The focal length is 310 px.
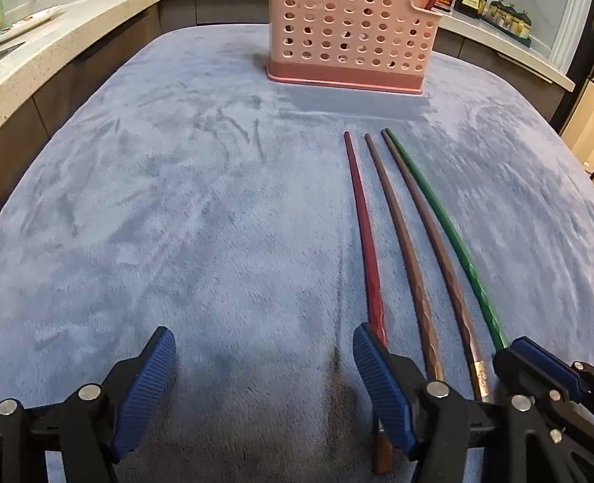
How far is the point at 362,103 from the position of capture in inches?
11.30

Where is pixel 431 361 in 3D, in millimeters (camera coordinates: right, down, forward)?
(69, 60, 140)

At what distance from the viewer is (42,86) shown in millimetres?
249

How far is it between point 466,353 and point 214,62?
381mm

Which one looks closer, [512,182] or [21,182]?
[21,182]

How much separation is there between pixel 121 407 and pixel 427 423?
8.0cm

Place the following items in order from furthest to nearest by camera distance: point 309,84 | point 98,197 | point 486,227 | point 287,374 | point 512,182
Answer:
1. point 309,84
2. point 512,182
3. point 486,227
4. point 98,197
5. point 287,374

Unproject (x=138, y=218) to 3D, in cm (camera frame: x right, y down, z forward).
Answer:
(-9.9, -1.5, 17.7)

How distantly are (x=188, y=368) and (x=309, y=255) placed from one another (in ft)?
0.290

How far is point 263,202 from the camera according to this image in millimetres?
194

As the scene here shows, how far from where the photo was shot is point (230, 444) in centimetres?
11.2

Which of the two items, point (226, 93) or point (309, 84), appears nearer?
point (226, 93)

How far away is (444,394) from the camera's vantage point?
0.073m

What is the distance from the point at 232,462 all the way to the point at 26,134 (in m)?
0.387

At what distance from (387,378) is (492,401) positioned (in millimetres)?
105

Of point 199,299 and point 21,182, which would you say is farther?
point 21,182

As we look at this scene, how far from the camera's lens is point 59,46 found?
245 millimetres

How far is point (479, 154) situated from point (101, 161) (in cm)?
34.0

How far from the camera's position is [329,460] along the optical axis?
0.112 m

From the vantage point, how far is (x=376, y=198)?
20.7 cm

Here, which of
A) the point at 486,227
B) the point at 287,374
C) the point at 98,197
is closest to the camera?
the point at 287,374

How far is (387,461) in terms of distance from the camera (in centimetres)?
11.1

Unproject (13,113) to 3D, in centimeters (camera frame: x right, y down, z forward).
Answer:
(-29.0, -13.8, 20.2)
